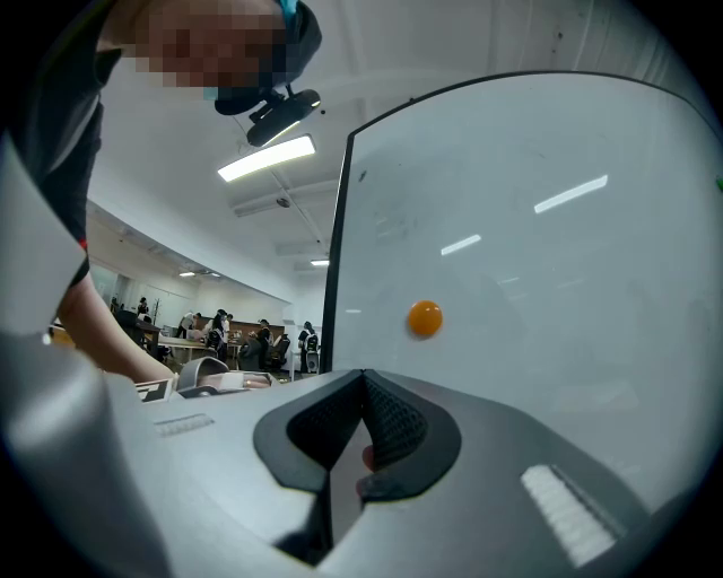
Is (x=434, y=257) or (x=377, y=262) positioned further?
(x=377, y=262)

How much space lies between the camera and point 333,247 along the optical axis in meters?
0.246

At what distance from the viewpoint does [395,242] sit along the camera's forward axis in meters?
0.194

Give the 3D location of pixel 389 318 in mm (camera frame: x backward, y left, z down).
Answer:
(-175, -28, 32)

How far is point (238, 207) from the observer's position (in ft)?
8.675

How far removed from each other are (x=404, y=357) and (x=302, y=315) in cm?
493.3

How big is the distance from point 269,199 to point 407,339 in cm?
331.9

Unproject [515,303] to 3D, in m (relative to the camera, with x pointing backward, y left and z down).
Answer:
(-0.112, -0.126, 0.012)

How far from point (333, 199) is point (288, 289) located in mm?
3134

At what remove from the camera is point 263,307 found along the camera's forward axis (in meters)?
4.912

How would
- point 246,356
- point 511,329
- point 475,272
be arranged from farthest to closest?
point 246,356
point 475,272
point 511,329

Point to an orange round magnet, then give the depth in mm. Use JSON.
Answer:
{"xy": [426, 318], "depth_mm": 151}

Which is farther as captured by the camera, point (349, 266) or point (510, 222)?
point (349, 266)

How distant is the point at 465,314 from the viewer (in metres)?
0.134

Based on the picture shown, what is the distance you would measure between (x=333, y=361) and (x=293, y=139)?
179.6cm

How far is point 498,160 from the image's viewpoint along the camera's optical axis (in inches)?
5.47

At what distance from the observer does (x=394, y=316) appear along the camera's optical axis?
172mm

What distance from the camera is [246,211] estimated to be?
2.754 metres
